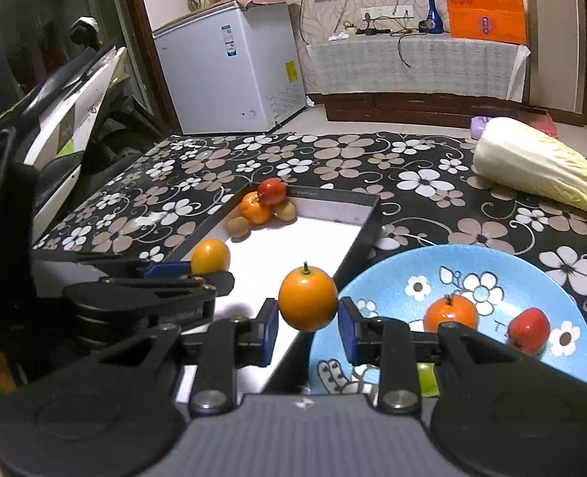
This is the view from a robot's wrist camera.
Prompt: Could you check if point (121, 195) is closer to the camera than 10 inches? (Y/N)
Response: N

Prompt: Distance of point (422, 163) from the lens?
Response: Roughly 17.3 inches from the viewpoint.

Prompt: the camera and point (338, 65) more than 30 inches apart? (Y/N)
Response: Y

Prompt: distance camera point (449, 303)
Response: It's roughly 8.1 inches from the lens.

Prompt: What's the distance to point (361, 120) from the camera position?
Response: About 72.8 inches.

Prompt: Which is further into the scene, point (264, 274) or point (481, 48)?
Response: Farther: point (481, 48)

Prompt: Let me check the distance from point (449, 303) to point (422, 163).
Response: I get 11.4 inches.

